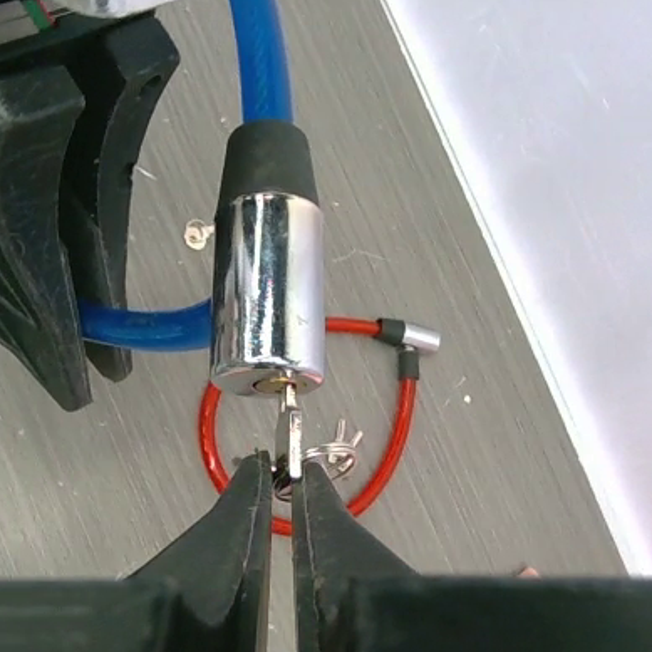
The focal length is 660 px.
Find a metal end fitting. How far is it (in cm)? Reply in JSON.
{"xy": [270, 220], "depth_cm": 14.5}
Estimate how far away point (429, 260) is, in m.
0.646
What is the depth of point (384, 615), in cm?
3.8
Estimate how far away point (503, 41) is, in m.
0.620
